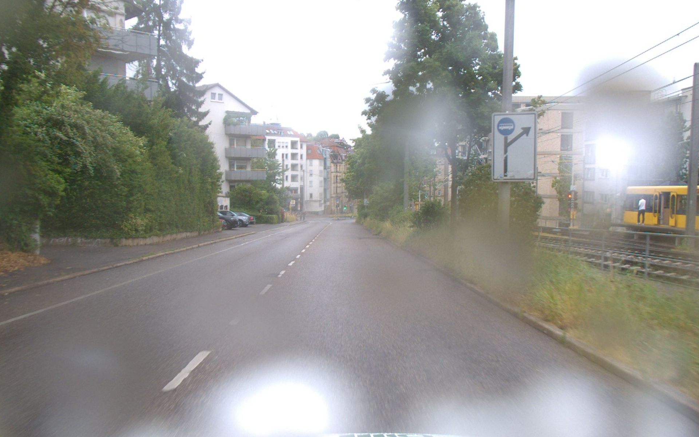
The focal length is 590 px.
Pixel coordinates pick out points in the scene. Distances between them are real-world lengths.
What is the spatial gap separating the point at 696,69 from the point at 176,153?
2479cm

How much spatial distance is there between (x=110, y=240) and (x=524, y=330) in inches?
761

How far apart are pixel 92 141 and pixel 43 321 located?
15.4 meters

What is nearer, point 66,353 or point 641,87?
point 66,353

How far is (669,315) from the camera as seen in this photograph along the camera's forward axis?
7045mm

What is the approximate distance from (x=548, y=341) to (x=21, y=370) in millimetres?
5859

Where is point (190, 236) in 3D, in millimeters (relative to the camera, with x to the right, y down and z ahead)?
(-8773, 913, 32586)

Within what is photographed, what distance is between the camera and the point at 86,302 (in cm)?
1010

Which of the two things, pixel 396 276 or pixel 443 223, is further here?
pixel 443 223

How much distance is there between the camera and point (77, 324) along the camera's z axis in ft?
26.6

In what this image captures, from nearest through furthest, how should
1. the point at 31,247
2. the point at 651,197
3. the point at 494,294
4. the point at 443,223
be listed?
the point at 494,294
the point at 31,247
the point at 443,223
the point at 651,197

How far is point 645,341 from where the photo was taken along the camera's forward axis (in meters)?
6.39

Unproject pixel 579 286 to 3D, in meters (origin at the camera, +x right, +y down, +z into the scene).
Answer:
(3.07, 0.86, 7.84)

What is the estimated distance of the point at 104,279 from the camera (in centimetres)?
1350

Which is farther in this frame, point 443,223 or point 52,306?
point 443,223

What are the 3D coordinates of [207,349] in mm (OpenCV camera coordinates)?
(-1577, 1386, 6567)

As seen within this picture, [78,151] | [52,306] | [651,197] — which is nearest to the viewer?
[52,306]

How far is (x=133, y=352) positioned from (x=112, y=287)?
6.24 m

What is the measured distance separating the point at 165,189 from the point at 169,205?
3.49ft

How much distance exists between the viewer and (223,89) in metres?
75.9

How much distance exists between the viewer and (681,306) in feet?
22.6

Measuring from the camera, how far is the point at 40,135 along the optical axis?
2089 cm

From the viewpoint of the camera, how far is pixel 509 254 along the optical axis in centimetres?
1226
